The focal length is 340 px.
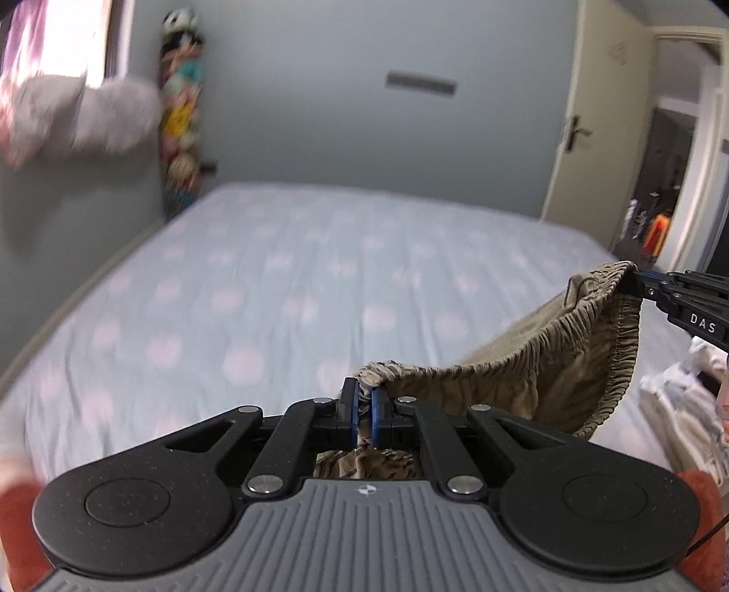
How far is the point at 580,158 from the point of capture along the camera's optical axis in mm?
1972

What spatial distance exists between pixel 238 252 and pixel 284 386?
0.474 metres

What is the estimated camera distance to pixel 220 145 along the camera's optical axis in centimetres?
201.9

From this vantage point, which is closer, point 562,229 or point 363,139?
point 562,229

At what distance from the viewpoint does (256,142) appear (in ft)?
6.618

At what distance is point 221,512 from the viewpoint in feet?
0.163

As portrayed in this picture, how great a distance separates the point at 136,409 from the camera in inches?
16.69

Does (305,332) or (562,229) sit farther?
(562,229)

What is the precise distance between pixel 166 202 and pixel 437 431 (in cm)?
248.6

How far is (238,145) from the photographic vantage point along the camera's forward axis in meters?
2.022

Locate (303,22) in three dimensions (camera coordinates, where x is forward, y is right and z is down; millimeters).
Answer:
(1590, -399, -1766)

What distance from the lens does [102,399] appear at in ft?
1.377

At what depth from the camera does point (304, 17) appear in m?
1.569

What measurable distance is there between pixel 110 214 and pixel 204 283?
134.8cm

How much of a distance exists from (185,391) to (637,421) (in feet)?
2.745

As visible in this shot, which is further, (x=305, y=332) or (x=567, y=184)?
(x=567, y=184)

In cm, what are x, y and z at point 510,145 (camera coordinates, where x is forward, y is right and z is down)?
(198.4, 96.2, -105.9)
